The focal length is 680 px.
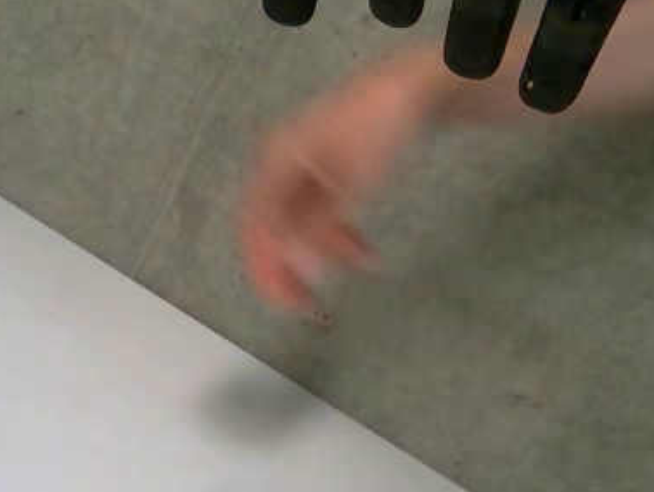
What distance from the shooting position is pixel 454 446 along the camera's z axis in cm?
68.3

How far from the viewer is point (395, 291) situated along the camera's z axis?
68.2 centimetres

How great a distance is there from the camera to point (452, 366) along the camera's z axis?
0.676 metres

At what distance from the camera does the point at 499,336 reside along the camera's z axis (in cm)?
66.4

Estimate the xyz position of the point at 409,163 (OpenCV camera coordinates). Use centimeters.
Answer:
(7.7, -7.8, 66.7)

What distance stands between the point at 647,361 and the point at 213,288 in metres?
0.423

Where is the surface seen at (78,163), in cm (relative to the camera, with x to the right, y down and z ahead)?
(-28.0, -9.3, 74.8)

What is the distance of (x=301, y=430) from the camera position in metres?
0.611

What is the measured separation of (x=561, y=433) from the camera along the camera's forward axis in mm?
659

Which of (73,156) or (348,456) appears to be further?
(73,156)

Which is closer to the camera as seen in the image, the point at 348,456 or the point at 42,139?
the point at 348,456

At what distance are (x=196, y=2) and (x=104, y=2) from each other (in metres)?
0.108

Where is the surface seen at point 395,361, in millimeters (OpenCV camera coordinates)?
(67, 115, 688)

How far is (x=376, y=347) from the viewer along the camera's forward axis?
27.23 inches

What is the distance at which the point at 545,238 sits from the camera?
2.118ft

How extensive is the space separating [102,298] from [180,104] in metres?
0.220

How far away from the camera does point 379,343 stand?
27.19 inches

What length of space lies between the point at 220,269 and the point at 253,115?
0.541 feet

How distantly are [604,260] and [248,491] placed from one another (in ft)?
1.244

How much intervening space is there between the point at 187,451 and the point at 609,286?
0.402 metres
